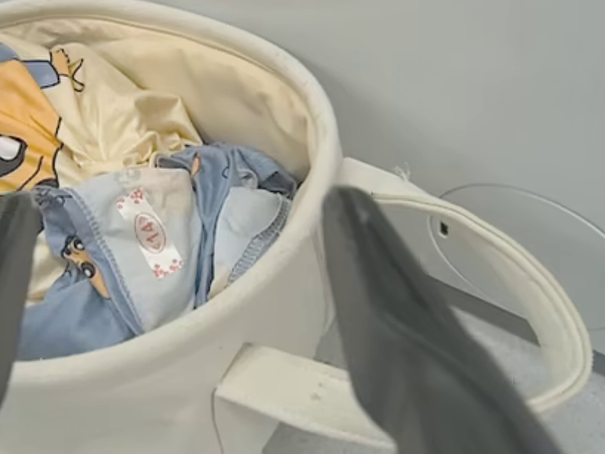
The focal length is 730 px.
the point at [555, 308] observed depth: 312 mm
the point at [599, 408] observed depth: 458 mm
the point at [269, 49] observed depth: 377 mm
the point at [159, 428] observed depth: 291 mm
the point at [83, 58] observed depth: 413 mm
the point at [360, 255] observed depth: 96 mm
